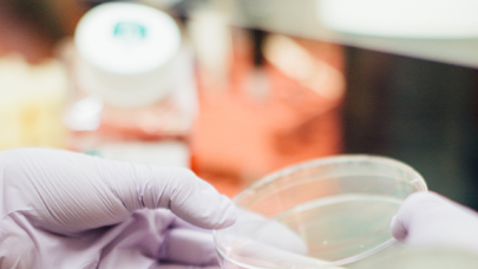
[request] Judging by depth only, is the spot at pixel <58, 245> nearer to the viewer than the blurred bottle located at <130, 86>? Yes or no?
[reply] yes
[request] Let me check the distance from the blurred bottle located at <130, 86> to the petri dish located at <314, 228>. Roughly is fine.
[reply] About 149 millimeters.
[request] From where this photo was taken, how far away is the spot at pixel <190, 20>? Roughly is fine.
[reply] Roughly 534 millimeters.
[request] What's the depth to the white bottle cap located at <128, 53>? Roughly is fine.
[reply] 454 millimeters or so.
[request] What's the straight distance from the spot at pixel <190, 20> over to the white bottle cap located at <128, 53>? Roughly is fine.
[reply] Just about 97 millimeters.
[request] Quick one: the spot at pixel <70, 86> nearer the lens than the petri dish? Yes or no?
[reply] no
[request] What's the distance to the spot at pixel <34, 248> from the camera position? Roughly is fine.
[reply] Depth: 332 millimeters.
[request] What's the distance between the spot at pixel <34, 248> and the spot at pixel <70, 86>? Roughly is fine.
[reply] Just about 200 millimeters.
